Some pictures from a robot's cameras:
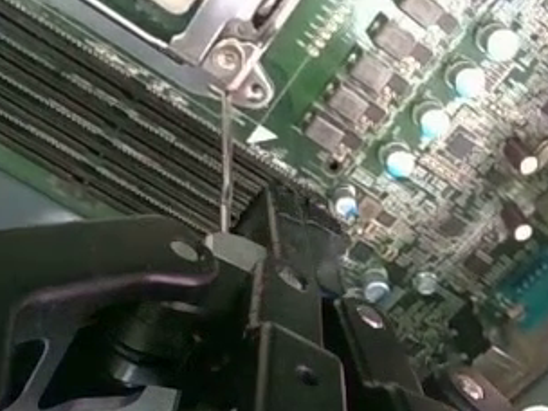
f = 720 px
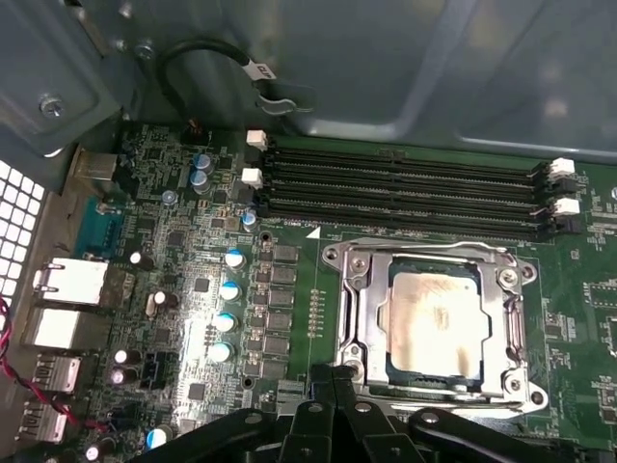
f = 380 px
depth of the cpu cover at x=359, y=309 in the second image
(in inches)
7 inches.
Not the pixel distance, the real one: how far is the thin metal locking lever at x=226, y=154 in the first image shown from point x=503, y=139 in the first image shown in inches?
3 inches.
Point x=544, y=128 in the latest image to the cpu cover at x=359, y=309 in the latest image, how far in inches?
5 inches.
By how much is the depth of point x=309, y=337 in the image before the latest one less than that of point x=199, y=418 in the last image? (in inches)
2 inches.
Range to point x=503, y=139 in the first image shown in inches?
8 inches.
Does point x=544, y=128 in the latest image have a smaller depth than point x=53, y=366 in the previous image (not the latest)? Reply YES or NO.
NO.
